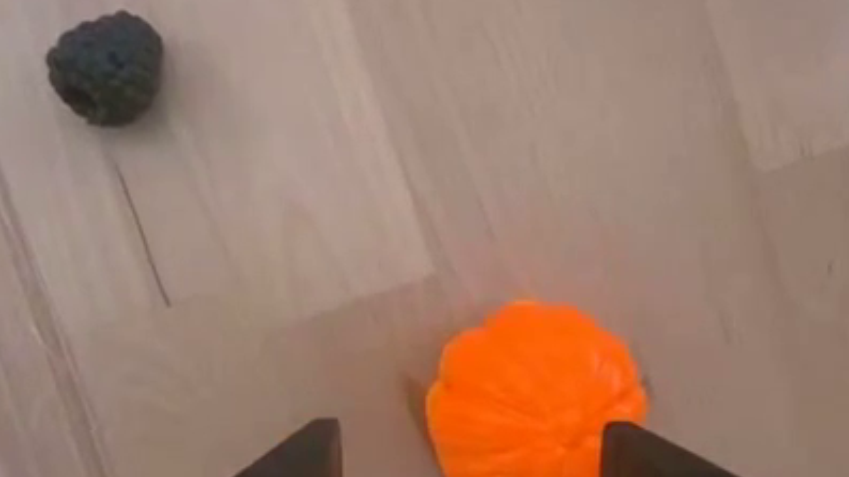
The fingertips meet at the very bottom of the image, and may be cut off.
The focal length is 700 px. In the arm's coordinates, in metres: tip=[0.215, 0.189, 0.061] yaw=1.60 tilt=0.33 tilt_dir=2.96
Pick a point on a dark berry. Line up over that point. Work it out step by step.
Dark berry: at (105, 65)
Going straight down, the gripper lands at: (451, 408)
Gap right in the image ≈ -0.076 m
Gap up in the image ≈ 0.075 m
Image right, in the arm's axes = (cos(yaw), sin(yaw)) = (cos(1.60), sin(1.60)) = (-0.029, 1.000)
Image up, in the arm's axes = (-sin(yaw), cos(yaw)) = (-1.000, -0.029)
Move = gap right × image right + gap up × image up = -0.076 × (-0.029, 1.000) + 0.075 × (-1.000, -0.029) = (-0.073, -0.078) m
New position = tip + move = (0.215, 0.189) + (-0.073, -0.078) = (0.142, 0.111) m
Distance to move = √((-0.073)² + (-0.078)²) = 0.107 m
Lined up before the move (within 0.02 m)? 0.107 ≥ 0.02, so no
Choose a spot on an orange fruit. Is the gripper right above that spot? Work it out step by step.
Orange fruit: at (535, 409)
Going straight down, the gripper lands at: (451, 408)
Gap right in the image ≈ 0.018 m
Gap up in the image ≈ 0.000 m
Image right, in the arm's axes = (cos(yaw), sin(yaw)) = (cos(1.60), sin(1.60)) = (-0.029, 1.000)
Image up, in the arm's axes = (-sin(yaw), cos(yaw)) = (-1.000, -0.029)
Move = gap right × image right + gap up × image up = 0.018 × (-0.029, 1.000) + 0.000 × (-1.000, -0.029) = (-0.001, 0.018) m
New position = tip + move = (0.215, 0.189) + (-0.001, 0.018) = (0.214, 0.207) m
Distance to move = √((-0.001)² + 0.018²) = 0.018 m
Lined up (within 0.02 m)? 0.018 < 0.02, so yes
